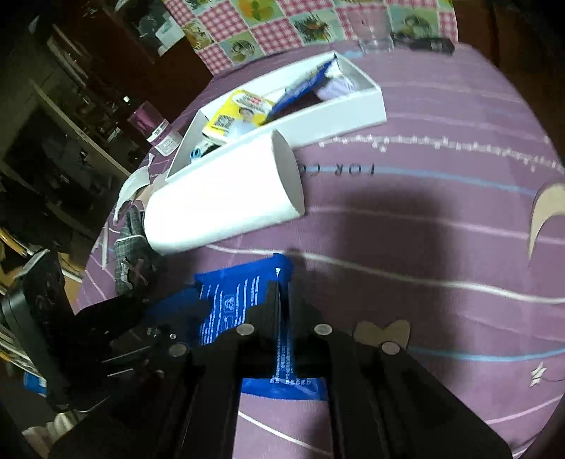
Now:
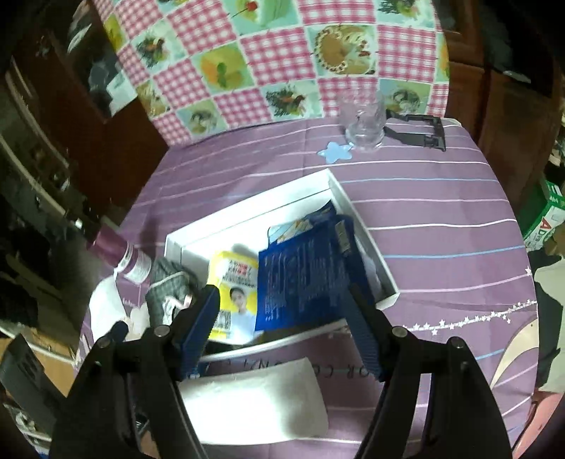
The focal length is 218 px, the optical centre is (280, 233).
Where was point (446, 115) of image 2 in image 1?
[460, 41]
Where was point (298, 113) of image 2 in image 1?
[324, 38]
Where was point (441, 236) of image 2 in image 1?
[440, 91]
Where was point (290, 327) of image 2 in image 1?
[279, 116]
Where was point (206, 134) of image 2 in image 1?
[246, 61]
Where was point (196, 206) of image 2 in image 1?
hidden
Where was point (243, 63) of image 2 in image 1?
[272, 0]
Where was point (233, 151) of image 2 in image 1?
[267, 67]
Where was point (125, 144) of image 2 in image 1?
[172, 79]
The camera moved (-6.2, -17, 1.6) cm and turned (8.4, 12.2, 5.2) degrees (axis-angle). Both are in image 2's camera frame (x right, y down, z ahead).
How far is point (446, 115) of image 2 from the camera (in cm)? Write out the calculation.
Same point in image 1: (460, 41)
Lens distortion: too large to triangulate
Depth by eye ≈ 33.8 cm
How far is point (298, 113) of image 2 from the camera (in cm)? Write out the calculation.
Same point in image 1: (324, 38)
Lens distortion: too large to triangulate
Depth by eye ≈ 45.2 cm
